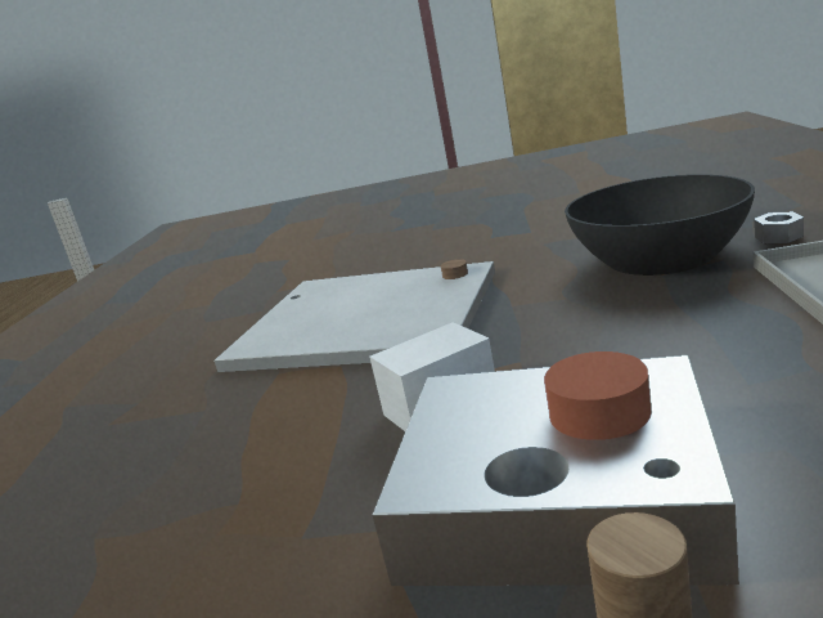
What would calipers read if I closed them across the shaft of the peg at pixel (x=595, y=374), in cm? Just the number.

3.8

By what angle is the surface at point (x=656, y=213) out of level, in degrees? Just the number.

55

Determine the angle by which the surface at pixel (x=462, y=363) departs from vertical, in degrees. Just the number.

0

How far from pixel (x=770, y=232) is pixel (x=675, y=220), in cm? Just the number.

9.3

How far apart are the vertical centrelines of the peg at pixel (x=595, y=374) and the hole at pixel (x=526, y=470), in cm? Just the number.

4.3

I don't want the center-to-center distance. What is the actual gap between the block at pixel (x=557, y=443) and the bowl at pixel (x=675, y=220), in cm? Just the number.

15.4

